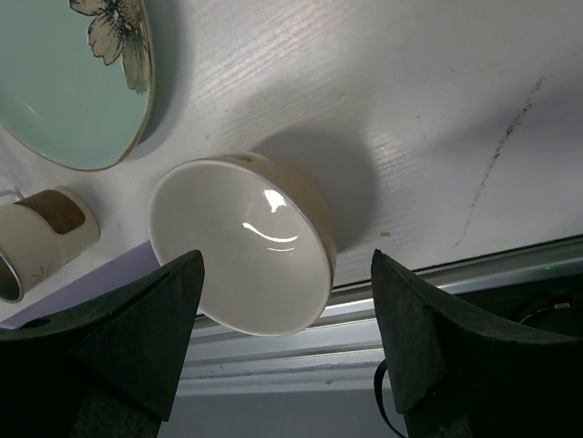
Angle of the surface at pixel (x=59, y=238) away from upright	7°
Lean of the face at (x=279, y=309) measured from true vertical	9°
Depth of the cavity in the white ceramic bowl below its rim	6 centimetres
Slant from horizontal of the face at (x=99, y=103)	4°
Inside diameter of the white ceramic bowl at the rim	11 centimetres
